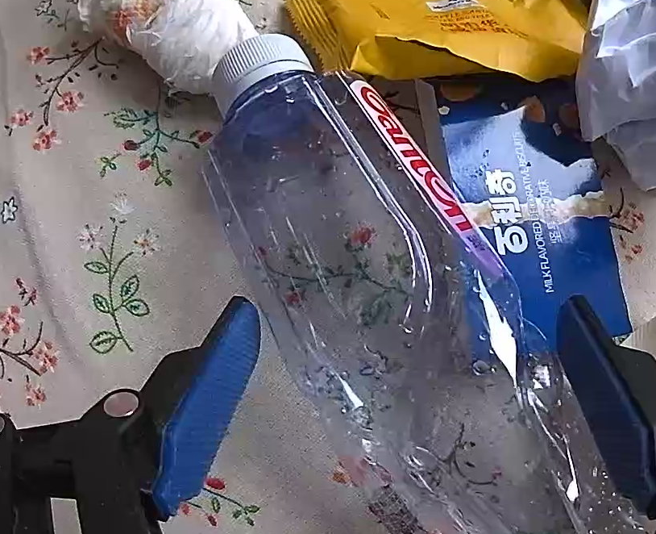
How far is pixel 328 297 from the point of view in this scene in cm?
12.5

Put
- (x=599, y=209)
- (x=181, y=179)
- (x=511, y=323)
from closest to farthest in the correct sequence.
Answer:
1. (x=511, y=323)
2. (x=599, y=209)
3. (x=181, y=179)

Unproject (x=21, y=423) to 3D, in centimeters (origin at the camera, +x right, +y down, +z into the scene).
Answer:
(-10.9, 5.9, 14.4)

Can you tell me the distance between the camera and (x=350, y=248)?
0.399 feet

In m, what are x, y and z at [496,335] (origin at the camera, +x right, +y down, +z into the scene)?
(0.038, 0.017, 0.111)

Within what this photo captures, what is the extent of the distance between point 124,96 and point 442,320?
14.2 centimetres

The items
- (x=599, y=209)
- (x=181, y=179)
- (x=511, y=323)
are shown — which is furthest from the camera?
(x=181, y=179)

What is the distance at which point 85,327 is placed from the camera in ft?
0.50

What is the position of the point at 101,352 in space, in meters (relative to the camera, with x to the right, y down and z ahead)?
(-0.075, 0.030, 0.151)

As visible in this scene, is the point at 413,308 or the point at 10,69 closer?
the point at 413,308

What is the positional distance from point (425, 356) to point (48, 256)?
0.430 ft

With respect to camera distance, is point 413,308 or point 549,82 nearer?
point 413,308

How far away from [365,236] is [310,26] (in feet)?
0.28

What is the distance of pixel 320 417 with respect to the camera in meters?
0.14

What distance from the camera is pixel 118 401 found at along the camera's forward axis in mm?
83

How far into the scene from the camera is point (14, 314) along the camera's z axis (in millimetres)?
153

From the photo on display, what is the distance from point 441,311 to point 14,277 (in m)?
0.15

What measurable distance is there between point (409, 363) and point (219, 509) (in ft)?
0.26

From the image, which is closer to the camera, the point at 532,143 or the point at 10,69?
the point at 532,143

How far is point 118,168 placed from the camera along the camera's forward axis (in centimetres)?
16.5

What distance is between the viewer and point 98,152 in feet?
0.55

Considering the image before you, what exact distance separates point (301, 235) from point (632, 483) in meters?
0.10

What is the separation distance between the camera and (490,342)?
0.363 feet
